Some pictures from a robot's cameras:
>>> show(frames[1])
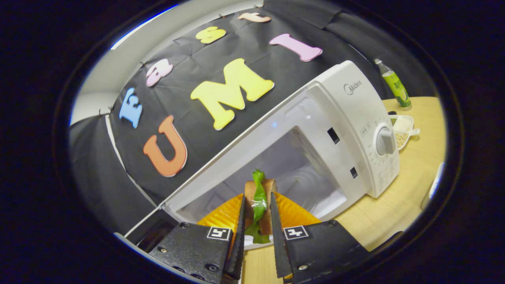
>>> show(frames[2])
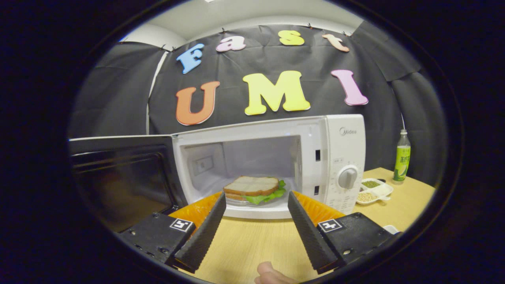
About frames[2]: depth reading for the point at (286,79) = 61 cm
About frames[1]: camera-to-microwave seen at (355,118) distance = 10 cm
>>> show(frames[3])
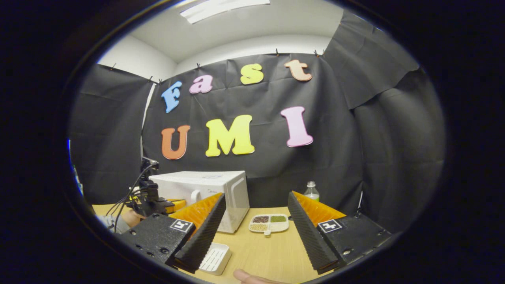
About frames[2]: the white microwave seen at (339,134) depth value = 17 cm
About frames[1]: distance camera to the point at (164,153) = 55 cm
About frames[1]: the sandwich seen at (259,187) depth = 13 cm
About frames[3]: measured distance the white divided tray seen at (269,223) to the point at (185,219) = 47 cm
